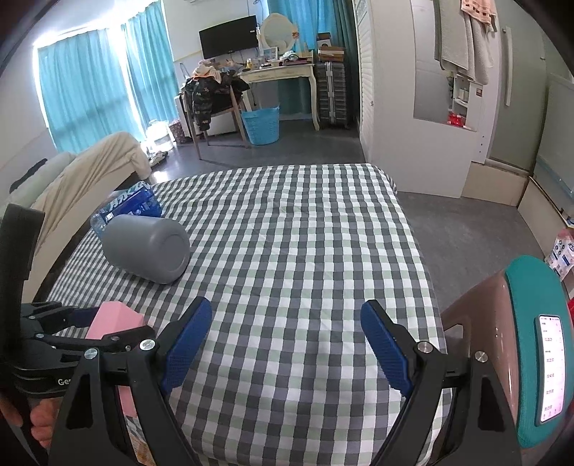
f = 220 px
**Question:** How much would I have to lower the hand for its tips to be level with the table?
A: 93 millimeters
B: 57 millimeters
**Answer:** B

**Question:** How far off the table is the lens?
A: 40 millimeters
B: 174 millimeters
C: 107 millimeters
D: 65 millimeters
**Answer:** B

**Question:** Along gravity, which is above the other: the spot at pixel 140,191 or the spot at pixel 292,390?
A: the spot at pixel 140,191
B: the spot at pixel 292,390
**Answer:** A

